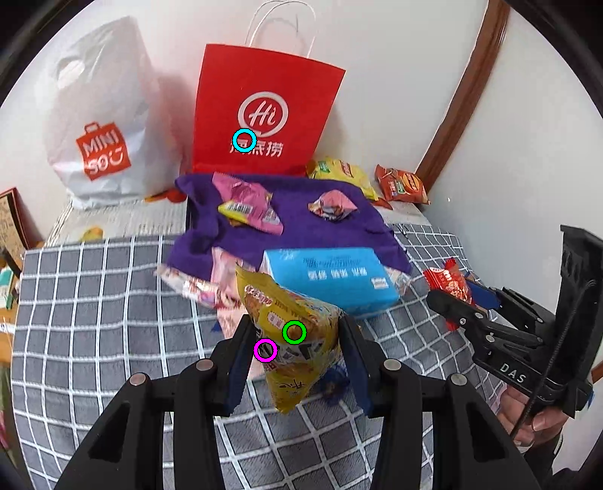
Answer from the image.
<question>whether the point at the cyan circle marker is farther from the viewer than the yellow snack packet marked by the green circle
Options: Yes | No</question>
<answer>Yes</answer>
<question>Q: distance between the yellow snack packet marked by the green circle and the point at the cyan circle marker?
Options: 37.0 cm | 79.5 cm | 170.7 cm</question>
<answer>37.0 cm</answer>
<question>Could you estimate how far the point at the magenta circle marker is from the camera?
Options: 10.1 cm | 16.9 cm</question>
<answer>10.1 cm</answer>
